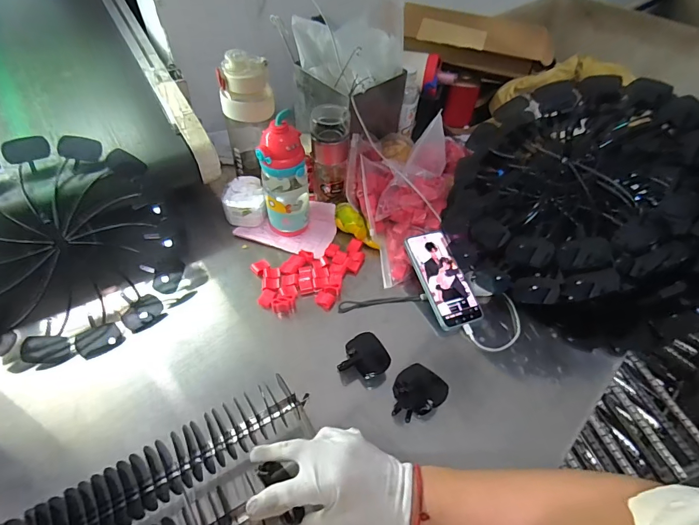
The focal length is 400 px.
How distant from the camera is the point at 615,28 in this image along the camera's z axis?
143.6 centimetres

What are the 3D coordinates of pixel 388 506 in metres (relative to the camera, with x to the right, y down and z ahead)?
(0.034, 0.213, 0.346)

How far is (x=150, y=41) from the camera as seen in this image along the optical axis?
2.612 feet

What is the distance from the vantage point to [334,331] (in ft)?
2.06

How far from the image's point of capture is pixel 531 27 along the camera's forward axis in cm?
81.4

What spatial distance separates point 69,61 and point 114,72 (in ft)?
0.26

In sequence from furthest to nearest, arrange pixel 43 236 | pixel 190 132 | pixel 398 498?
pixel 190 132, pixel 43 236, pixel 398 498

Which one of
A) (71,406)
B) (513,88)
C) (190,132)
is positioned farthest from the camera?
(513,88)

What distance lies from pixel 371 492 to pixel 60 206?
0.59 m

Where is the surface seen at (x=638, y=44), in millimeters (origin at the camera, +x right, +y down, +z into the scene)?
(1026, -773, 1407)

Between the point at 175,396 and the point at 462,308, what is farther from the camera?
the point at 462,308

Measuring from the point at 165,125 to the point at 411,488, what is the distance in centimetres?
66.3

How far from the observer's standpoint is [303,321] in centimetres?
62.1

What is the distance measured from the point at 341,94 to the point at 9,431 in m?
0.67

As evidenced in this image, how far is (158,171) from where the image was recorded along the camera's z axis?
65.2cm

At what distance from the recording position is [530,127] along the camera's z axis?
69.2 centimetres

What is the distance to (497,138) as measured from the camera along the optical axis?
28.25 inches

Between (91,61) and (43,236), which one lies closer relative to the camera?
(43,236)

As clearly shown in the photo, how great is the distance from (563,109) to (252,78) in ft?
1.68

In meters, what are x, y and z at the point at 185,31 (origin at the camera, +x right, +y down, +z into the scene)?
(-0.312, -0.439, 0.754)

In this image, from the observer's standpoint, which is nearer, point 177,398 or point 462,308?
point 177,398

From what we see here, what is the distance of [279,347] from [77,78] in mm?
599

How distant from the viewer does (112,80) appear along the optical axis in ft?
2.33
